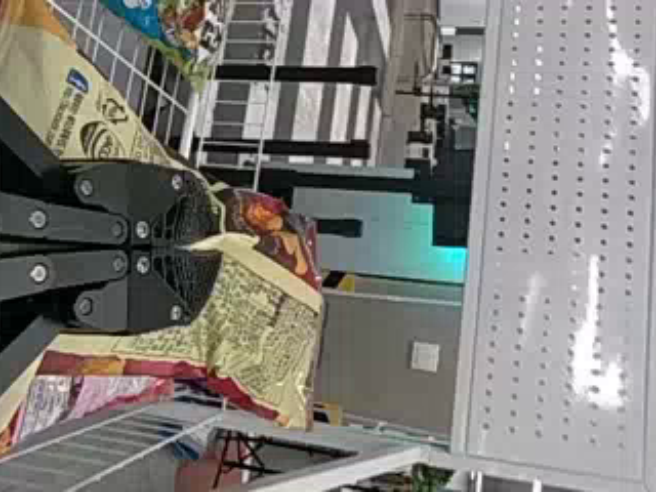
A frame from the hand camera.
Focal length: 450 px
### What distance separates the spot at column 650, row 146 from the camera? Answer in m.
0.43

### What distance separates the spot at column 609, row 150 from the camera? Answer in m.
0.44

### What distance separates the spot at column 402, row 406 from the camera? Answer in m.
2.05

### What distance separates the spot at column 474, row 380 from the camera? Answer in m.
0.43

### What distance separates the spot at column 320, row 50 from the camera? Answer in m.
3.48

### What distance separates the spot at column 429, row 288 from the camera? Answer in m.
2.15

